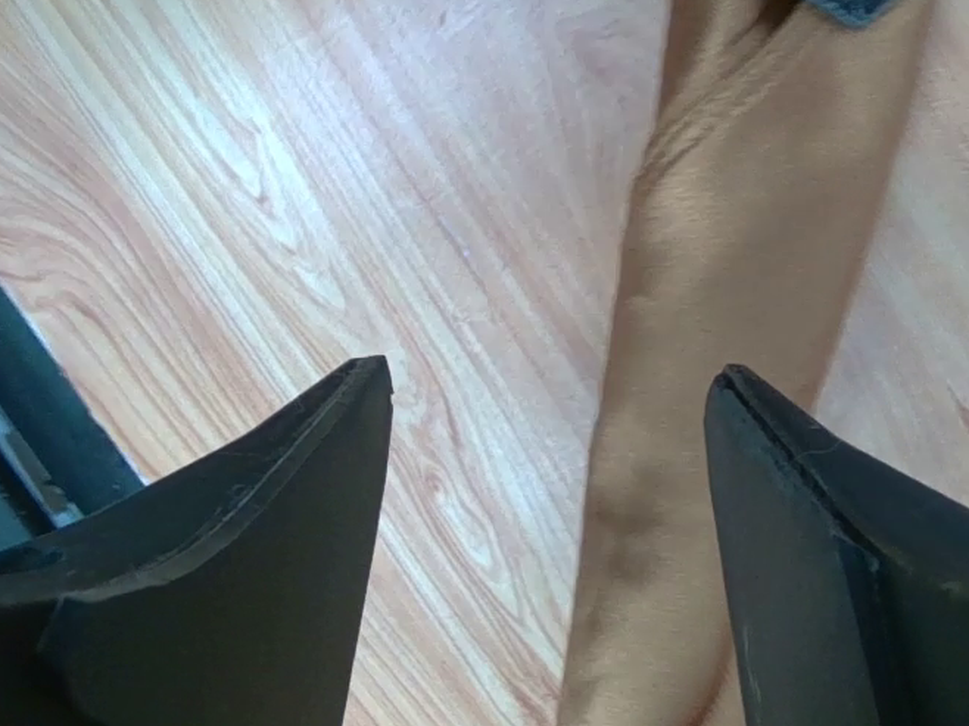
| the cloth at pixel (765, 174) forward separation from the gripper tips along the tool axis | 71 millimetres |
| lateral move to align with the cloth at pixel (765, 174) | 50 millimetres to the right |
